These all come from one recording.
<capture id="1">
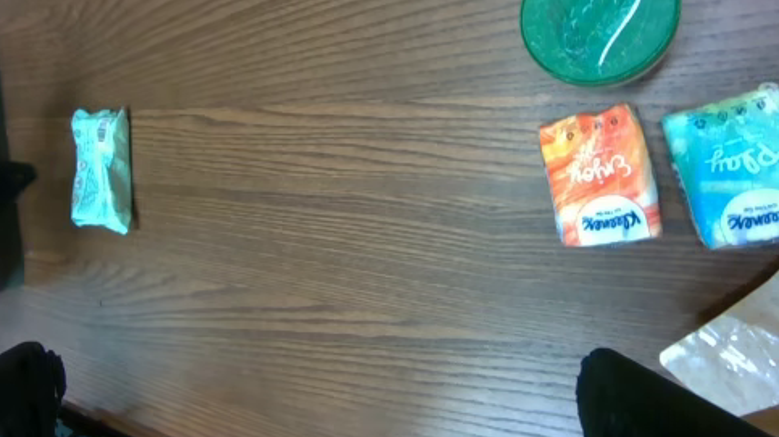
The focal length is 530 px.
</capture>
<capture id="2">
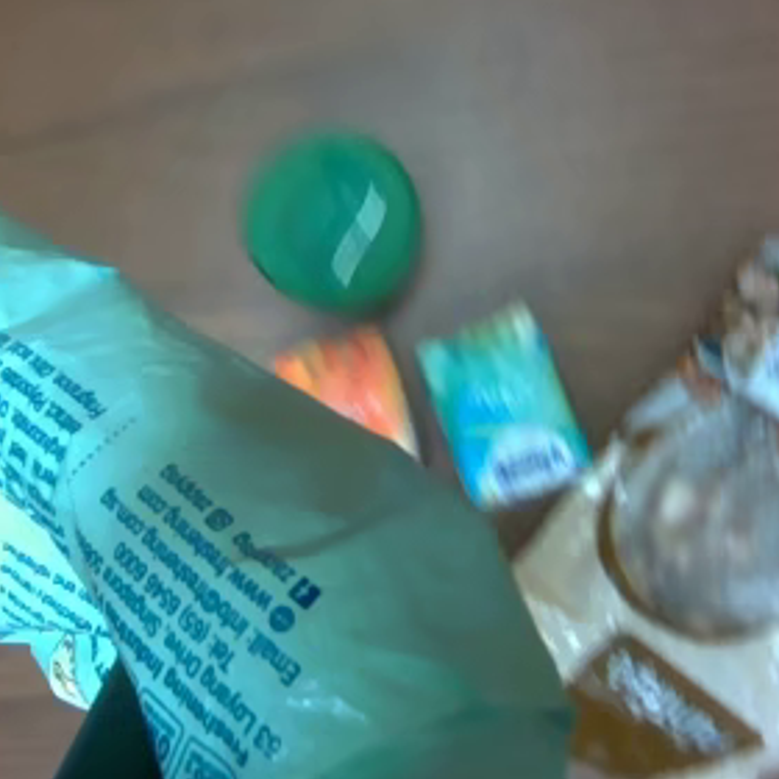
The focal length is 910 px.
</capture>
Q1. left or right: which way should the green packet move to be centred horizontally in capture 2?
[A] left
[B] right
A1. A

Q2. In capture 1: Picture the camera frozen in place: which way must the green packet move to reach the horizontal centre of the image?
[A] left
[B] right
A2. B

